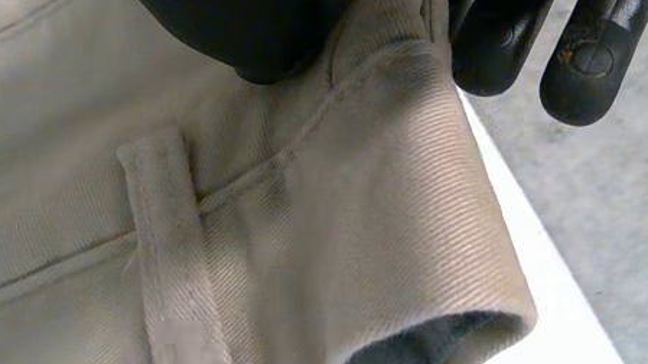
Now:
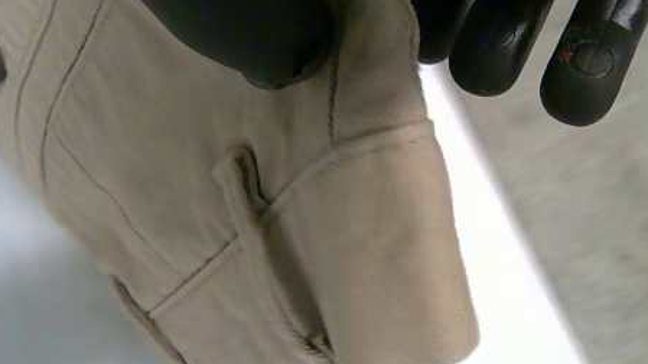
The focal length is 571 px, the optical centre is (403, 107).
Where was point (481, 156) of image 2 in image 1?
[512, 176]
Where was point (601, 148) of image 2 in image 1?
[641, 159]
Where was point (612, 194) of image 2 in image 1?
out of view
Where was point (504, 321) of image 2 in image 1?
[559, 353]
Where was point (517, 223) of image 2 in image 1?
[555, 244]
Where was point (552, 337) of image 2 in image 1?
out of view
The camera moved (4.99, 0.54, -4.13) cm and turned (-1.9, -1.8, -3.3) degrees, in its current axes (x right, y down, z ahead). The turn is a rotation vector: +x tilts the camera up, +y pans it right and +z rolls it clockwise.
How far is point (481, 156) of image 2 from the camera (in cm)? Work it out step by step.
Match in image 1: (512, 176)
Lens distortion: small
Without the rotation = (512, 176) rotated by (1.9, 1.8, 3.3) degrees = (527, 164)
Parallax in x = 527 - 481 = 46 px
Pixels from centre = 527 - 403 = 124 px
Depth = (focal length × move right - pixels from centre × move ahead) / parallax = (571 × 4.99 - 124 × (-4.13)) / 46 = (2849.29 - (-512.12)) / 46 = 3361.41 / 46 = 73.1 cm
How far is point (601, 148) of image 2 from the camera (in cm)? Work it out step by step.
Match in image 1: (641, 159)
Lens distortion: small
Without the rotation = (641, 159) rotated by (1.9, 1.8, 3.3) degrees = (659, 155)
Parallax in x = 659 - 601 = 58 px
Pixels from centre = 659 - 403 = 256 px
Depth = (focal length × move right - pixels from centre × move ahead) / parallax = (571 × 4.99 - 256 × (-4.13)) / 58 = (2849.29 - (-1057.28)) / 58 = 3906.57 / 58 = 67.4 cm
